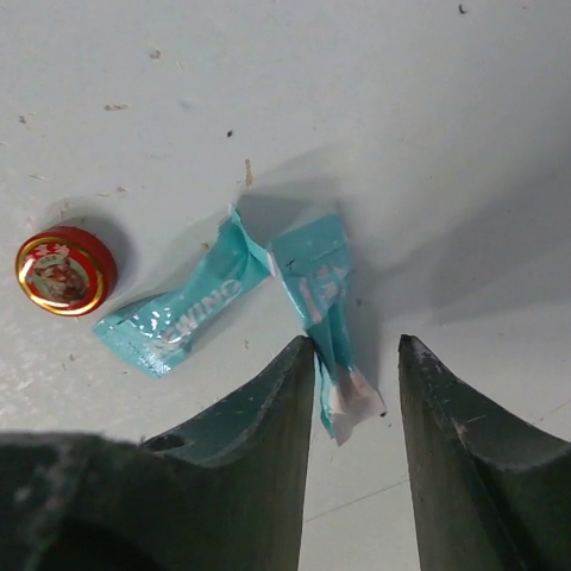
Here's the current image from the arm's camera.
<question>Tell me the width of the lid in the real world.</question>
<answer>2.5 centimeters</answer>
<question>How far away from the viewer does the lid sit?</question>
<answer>14.1 centimeters</answer>
